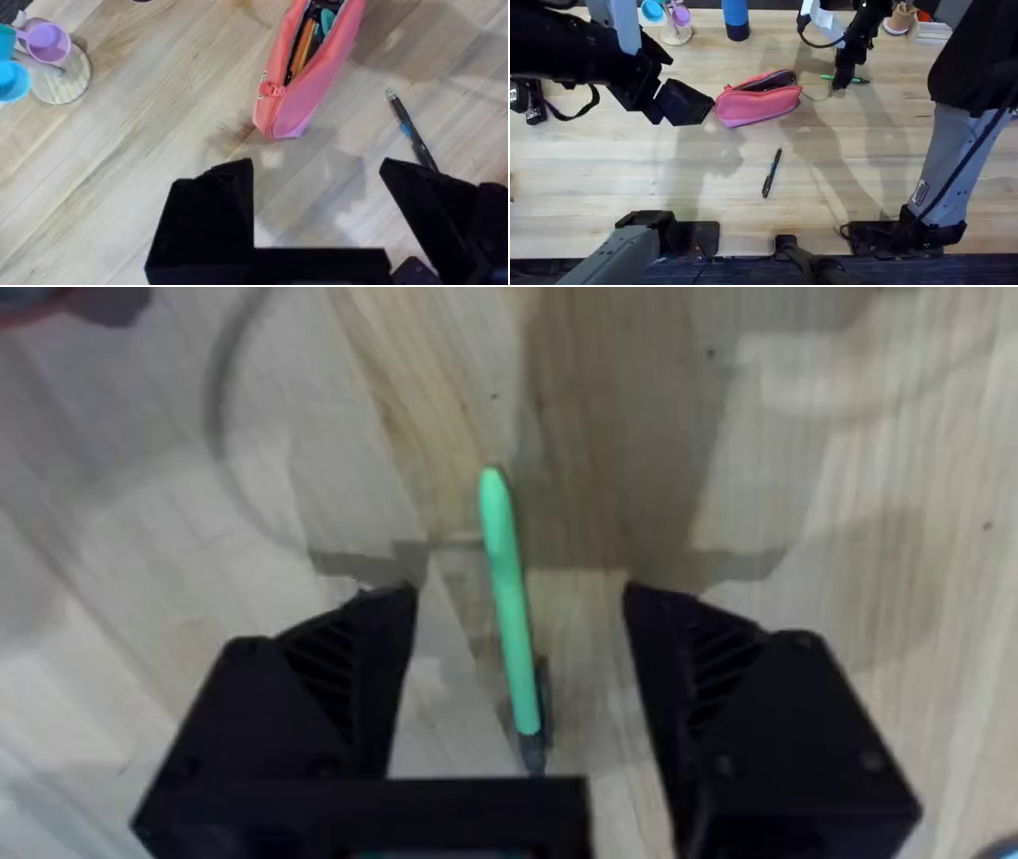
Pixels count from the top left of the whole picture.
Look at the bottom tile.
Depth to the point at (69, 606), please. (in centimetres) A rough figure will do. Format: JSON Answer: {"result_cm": 22}
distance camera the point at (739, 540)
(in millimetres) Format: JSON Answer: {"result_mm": 192}
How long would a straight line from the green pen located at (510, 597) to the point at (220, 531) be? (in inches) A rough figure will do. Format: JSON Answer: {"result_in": 4}
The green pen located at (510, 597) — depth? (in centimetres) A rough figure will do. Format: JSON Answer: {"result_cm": 20}
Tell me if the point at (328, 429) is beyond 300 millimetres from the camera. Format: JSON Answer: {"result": false}
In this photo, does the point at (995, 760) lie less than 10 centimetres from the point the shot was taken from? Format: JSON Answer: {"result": false}
